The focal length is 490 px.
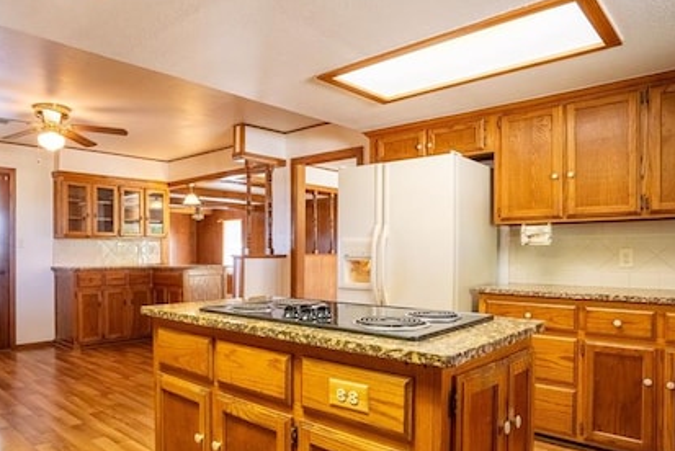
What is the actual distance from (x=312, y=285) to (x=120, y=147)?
9.34 feet

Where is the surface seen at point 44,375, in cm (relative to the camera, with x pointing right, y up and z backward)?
(-268, -137, -408)

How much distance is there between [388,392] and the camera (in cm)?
123

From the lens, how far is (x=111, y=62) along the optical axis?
121 inches

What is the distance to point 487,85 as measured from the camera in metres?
3.08

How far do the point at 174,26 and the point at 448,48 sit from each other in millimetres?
1365

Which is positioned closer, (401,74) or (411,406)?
(411,406)

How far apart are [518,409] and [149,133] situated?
448cm

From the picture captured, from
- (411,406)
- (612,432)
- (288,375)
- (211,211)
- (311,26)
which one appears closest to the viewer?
(411,406)

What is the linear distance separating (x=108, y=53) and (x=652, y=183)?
118 inches

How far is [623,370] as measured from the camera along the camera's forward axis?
282 cm

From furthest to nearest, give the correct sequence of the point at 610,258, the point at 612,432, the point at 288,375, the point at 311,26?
the point at 610,258 > the point at 612,432 > the point at 311,26 > the point at 288,375

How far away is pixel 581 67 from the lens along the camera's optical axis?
285 cm

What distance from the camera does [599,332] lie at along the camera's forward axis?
289cm

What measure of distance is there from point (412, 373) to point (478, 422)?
272 mm

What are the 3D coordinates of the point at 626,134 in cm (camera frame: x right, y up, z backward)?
(163, 51, -309)

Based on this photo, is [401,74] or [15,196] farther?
[15,196]

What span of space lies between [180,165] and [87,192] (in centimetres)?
126

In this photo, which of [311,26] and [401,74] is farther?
[401,74]

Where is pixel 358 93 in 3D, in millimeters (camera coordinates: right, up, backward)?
(110, 807, -3135)

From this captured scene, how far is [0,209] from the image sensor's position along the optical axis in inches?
201

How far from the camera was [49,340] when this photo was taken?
5.43 m

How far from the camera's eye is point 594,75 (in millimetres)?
2977
